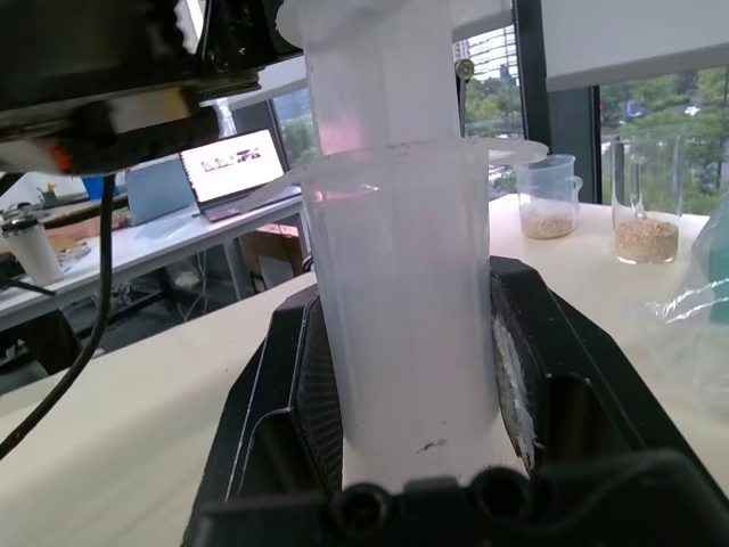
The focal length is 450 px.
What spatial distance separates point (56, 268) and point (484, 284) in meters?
1.208

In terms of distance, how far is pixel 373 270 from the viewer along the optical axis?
0.074 meters

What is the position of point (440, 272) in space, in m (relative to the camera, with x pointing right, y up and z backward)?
(0.013, 0.000, -0.075)

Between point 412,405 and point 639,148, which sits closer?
point 412,405

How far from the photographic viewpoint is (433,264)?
7.4 cm

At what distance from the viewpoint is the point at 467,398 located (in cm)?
8.2

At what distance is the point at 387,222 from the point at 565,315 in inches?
1.20

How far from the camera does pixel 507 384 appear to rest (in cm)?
7.4

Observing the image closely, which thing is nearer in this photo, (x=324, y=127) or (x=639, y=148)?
(x=324, y=127)

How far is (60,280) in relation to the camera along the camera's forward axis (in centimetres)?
100.3

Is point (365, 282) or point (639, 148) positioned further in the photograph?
point (639, 148)

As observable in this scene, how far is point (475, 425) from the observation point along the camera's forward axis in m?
0.083

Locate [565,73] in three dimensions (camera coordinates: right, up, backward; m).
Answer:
(0.359, 0.347, -0.773)

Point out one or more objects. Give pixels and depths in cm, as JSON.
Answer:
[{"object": "syringe", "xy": [399, 286], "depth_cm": 7.4}]

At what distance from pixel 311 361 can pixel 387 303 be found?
0.016 metres

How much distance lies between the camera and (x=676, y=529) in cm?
5.0

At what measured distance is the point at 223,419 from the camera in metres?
0.064

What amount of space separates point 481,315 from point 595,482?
3.1 centimetres
